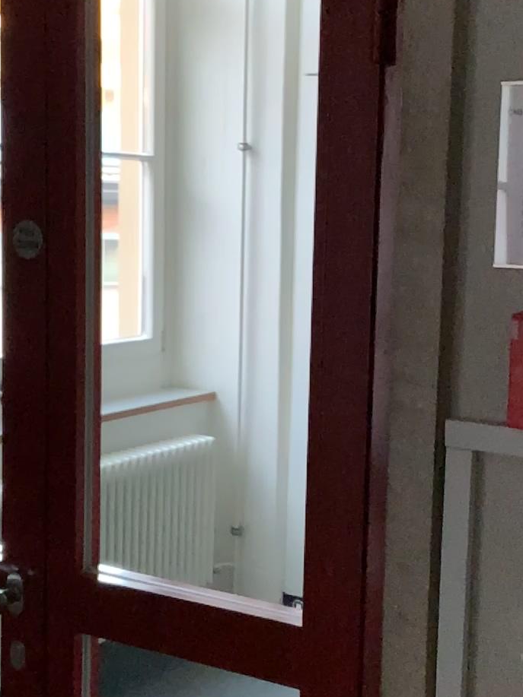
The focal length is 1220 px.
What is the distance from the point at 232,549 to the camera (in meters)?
4.90

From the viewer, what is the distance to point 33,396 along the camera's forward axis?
1.90 metres

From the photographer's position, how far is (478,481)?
1.46 metres

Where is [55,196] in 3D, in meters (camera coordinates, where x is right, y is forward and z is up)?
(-0.30, 1.82, 0.22)

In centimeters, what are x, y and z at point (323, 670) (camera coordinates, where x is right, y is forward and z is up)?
(9, 164, -43)

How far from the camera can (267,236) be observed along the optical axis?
15.7ft

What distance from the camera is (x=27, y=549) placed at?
6.32 ft

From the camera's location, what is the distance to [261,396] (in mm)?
4866

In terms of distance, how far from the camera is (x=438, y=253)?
4.63ft

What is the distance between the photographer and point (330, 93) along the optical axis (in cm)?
155

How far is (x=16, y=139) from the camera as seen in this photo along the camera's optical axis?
1839 mm

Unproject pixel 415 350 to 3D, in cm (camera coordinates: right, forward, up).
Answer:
(18, 142, 0)
